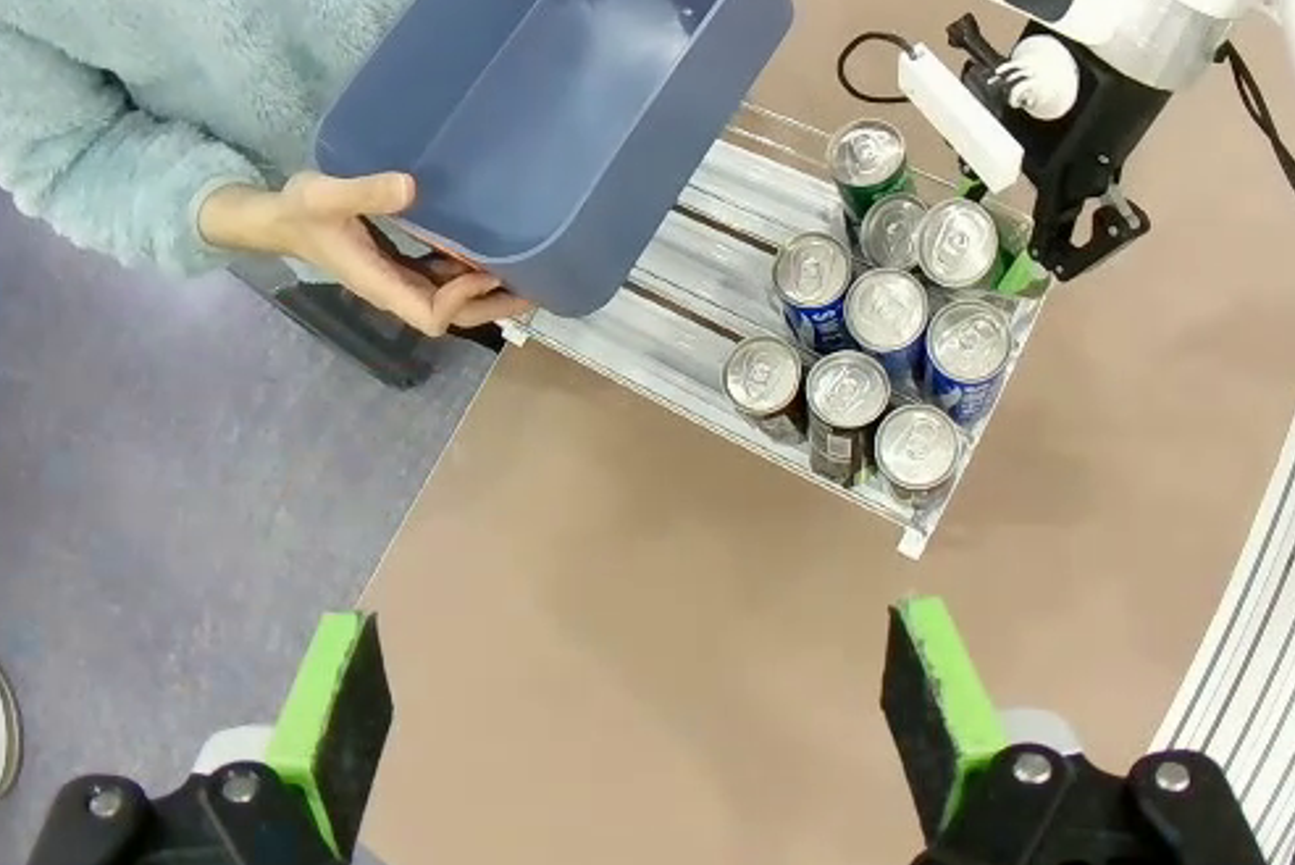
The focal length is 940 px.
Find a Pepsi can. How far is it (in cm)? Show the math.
Pixel: (810, 269)
Edge pixels: (778, 294), (844, 294)
Apparent size = 844 − 778 = 66 px
Physical size ≈ 4.1 cm
Depth = focal length × physical size ÷ apparent size = 940 × 4.1 ÷ 66 = 58.4 cm
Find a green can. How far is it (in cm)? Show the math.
Pixel: (870, 151)
Edge pixels: (834, 181), (905, 152)
Apparent size = √((905 − 834)² + (181 − 152)²) = 77 px
Physical size ≈ 4.4 cm
Depth = focal length × physical size ÷ apparent size = 940 × 4.4 ÷ 77 = 53.7 cm
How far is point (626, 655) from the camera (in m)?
0.68
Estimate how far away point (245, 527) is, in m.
1.85
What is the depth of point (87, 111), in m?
0.56
